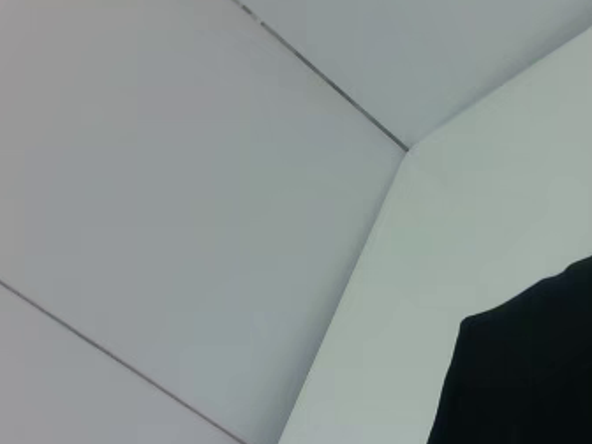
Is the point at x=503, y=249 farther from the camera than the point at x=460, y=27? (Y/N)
N.
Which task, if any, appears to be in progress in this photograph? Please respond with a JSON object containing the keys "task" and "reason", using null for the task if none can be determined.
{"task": null, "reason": "Only pale flat surfaces and a dark shape are visible, with no manipulation evident."}
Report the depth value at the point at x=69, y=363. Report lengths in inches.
35.2 inches.
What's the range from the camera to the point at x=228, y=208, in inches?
39.7 inches.
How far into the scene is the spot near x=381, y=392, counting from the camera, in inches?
33.3 inches.
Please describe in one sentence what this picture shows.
The picture shows pale grey and white flat panels divided by narrow diagonal seams and meeting a plain pale surface, with an unidentified black shape at the lower right.
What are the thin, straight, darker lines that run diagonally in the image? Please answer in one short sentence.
They appear to be narrow seams between adjoining panels.
